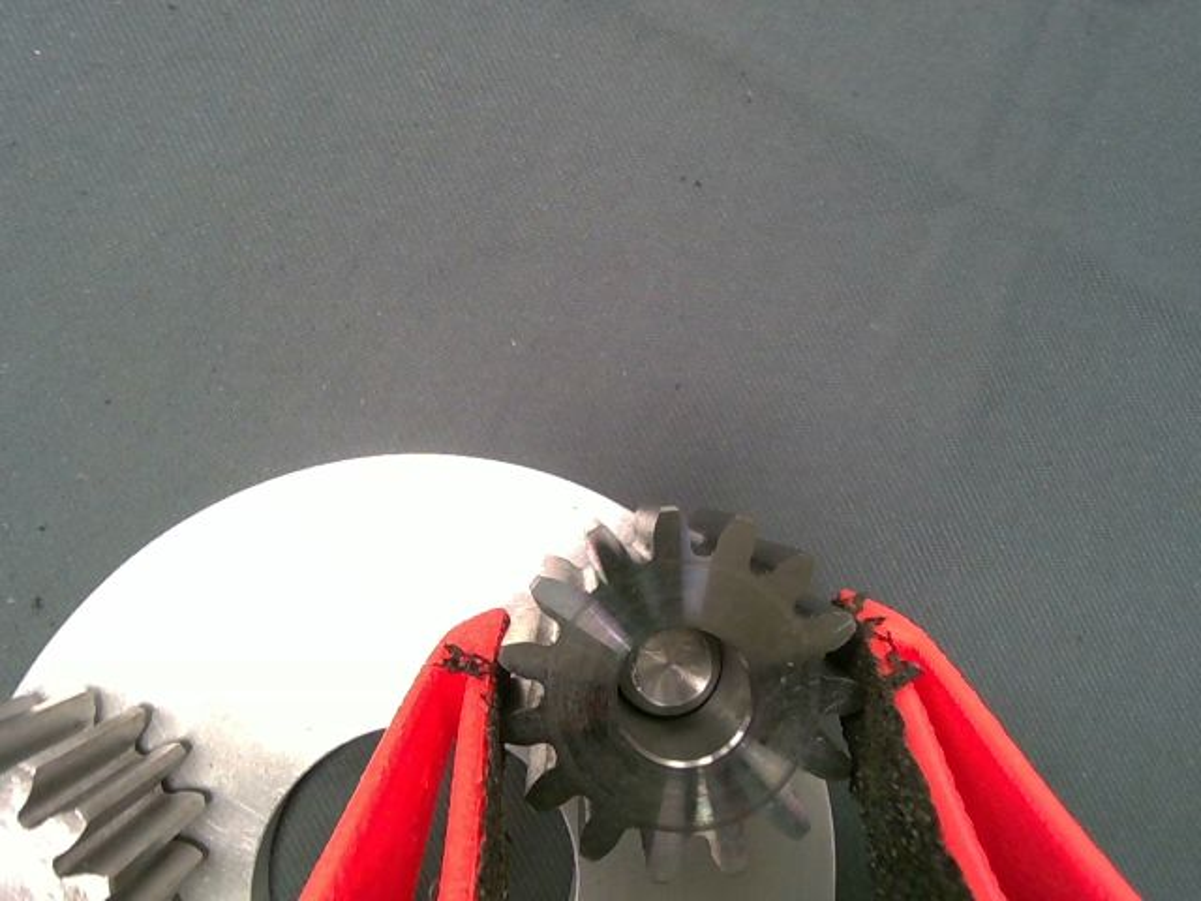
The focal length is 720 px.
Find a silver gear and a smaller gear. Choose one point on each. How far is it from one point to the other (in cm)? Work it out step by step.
Silver gear: pixel (104, 806), depth ≈ 9.8 cm
Smaller gear: pixel (674, 701), depth ≈ 8.2 cm
Offset in the image plane ≈ 8.0 cm
Depth offset = 9.8 - 8.2 = 1.6 cm
Distance = sqrt(offset in the image plane^2 + depth offset^2) = sqrt(8.0^2 + 1.6^2) = 8.2 cm
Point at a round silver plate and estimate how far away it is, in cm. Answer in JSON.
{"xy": [284, 622], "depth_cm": 11.8}
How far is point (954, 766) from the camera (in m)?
0.070
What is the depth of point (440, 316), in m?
0.130
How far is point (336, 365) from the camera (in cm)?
12.7
